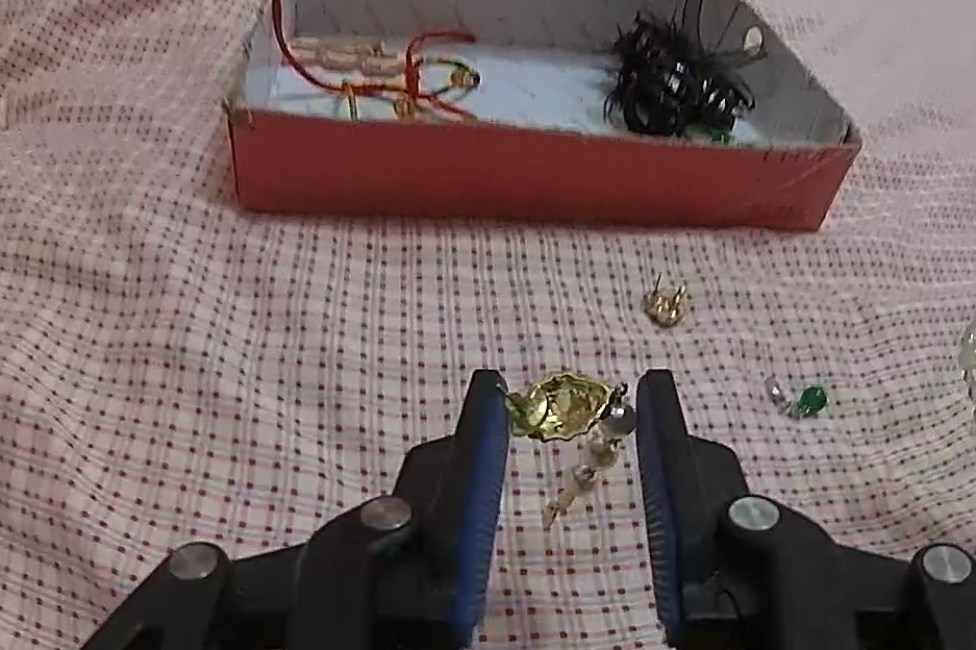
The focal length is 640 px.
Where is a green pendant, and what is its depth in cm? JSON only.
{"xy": [805, 399], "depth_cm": 21.3}
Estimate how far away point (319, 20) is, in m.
0.322
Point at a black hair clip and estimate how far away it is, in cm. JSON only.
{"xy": [675, 83], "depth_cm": 30.8}
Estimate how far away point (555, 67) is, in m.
0.353
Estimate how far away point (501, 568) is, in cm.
14.9
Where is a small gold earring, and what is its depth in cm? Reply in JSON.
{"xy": [667, 301], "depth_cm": 23.4}
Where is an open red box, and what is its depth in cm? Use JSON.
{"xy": [534, 176], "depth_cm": 23.2}
